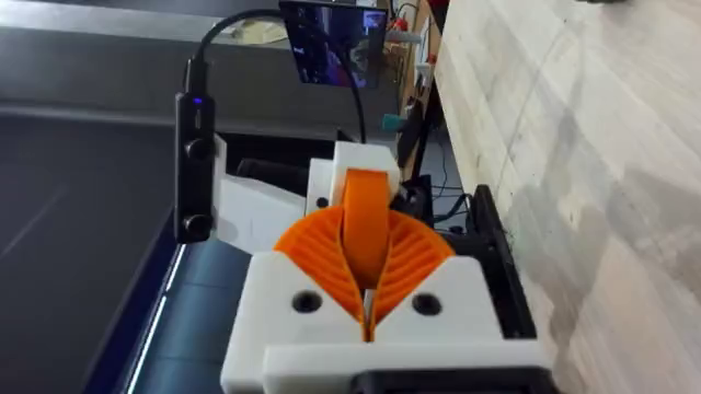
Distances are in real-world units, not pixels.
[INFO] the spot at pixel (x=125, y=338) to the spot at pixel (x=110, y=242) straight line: 65 cm.
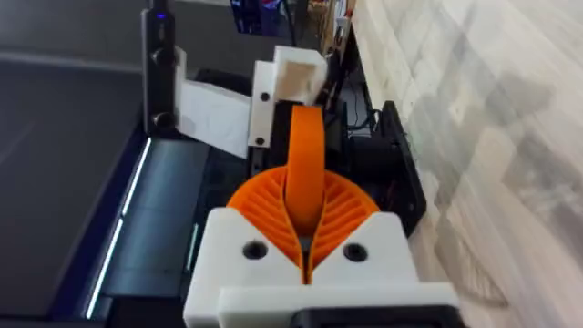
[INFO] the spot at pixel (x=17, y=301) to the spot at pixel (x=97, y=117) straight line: 150 cm.
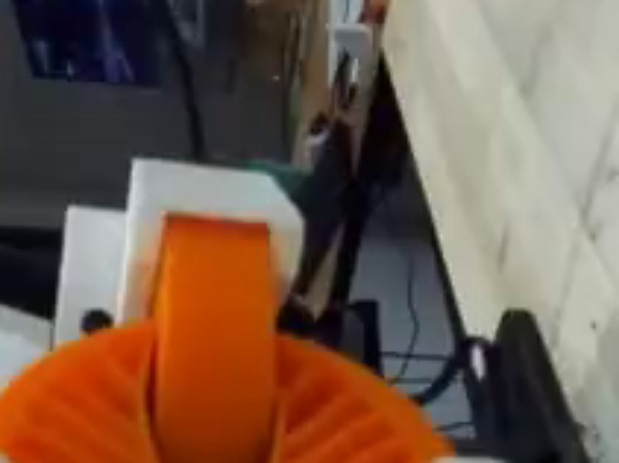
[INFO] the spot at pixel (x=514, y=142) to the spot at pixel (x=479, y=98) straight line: 7 cm.
